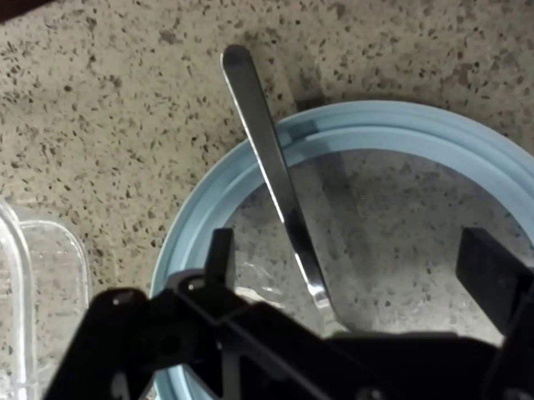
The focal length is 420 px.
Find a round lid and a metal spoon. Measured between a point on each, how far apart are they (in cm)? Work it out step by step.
Round lid: pixel (382, 115), depth ~ 17.9 cm
Metal spoon: pixel (269, 153), depth ~ 17.5 cm
Gap across the image ~ 5.2 cm
Depth gap = 17.9 - 17.5 = 0.4 cm
Distance = sqrt(gap across the image**2 + depth gap**2) = sqrt(5.2**2 + 0.4**2) = 5.2 cm
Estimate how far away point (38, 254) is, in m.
0.208
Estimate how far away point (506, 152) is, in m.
0.170
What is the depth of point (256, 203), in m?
0.194
